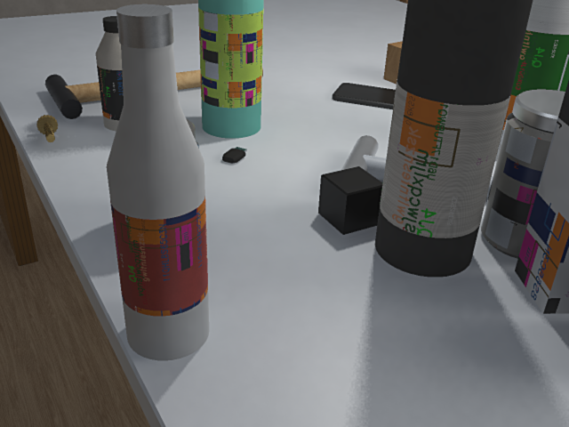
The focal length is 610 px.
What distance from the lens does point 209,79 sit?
0.731m

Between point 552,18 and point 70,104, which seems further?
point 70,104

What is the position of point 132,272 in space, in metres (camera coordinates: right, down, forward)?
(-0.098, 0.038, 0.393)

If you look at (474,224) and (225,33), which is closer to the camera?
(474,224)

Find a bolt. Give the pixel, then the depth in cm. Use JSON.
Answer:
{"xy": [47, 126], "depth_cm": 72.7}

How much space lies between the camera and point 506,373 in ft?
1.407

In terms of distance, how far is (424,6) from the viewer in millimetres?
430

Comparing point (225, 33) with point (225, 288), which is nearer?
point (225, 288)

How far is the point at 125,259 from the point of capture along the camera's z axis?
15.38 inches

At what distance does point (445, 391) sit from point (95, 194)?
396mm

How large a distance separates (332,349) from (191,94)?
550 mm

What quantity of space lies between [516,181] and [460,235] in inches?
2.78

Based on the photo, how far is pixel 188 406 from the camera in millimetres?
392

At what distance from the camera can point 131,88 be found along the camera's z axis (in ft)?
1.128

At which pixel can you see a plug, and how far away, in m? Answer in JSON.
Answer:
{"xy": [234, 155], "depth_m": 0.698}

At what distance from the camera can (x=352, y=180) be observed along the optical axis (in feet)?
1.893

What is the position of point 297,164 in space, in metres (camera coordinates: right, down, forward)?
(0.015, -0.057, 0.705)

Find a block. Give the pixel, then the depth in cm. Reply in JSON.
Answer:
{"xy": [349, 199], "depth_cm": 55.7}

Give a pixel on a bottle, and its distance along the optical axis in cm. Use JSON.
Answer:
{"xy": [157, 196], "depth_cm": 36.0}

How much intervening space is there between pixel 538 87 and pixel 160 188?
49.0cm

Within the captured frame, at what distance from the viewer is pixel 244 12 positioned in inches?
27.03
